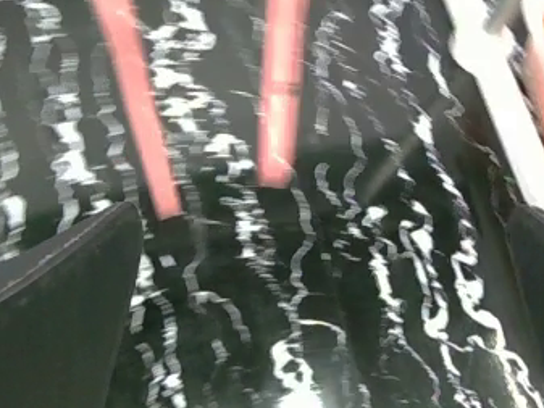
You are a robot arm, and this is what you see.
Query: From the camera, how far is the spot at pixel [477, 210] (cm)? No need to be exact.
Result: Looks like 57 cm.
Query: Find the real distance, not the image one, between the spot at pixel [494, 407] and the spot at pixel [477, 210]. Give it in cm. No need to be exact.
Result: Somewhere around 17 cm.
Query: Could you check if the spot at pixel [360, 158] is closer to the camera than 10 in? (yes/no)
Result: no
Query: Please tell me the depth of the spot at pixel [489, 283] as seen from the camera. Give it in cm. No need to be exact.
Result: Estimated at 55 cm.
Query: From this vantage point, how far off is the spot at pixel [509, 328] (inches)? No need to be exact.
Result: Maybe 21 in.
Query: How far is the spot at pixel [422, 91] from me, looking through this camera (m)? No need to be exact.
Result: Around 0.61 m.
